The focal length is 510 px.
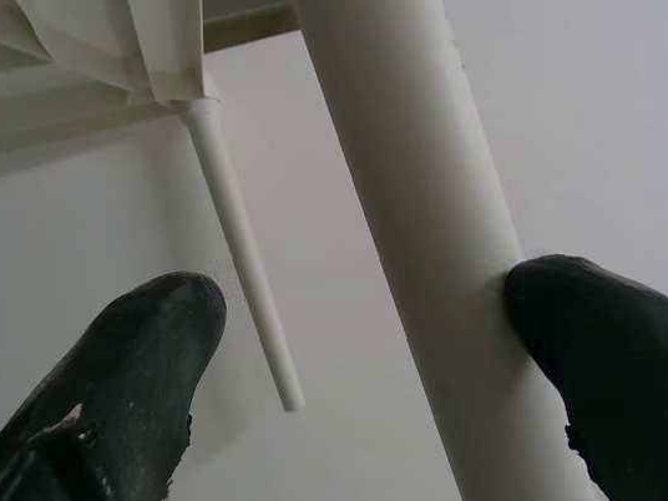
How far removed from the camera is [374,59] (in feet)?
0.29

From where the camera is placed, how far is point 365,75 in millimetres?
88

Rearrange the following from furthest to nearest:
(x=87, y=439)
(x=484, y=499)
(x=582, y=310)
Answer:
(x=484, y=499)
(x=582, y=310)
(x=87, y=439)

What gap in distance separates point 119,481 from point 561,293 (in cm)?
6.9

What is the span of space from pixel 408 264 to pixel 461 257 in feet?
0.03

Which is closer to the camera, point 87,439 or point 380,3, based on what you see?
point 87,439

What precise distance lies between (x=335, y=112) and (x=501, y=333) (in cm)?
5.2

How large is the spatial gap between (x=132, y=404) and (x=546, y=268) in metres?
0.07

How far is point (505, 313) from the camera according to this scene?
96mm

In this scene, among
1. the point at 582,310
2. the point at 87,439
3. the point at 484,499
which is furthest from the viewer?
the point at 484,499

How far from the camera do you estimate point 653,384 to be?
0.209 feet

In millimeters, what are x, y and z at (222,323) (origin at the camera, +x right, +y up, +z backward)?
(-22, -14, -102)

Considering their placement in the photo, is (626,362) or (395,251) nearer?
(626,362)

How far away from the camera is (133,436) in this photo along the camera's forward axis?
0.06 m

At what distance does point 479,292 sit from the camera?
96 mm

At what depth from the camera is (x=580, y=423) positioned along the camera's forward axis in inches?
2.90

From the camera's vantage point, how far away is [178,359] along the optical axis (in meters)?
0.08

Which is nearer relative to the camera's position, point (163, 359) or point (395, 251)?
point (163, 359)

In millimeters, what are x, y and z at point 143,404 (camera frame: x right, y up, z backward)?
(-25, -20, -66)

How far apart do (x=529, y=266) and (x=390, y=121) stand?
36 millimetres

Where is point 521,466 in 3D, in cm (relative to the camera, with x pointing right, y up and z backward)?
(3.4, -4.0, -9.5)

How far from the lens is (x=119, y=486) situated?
0.06 m
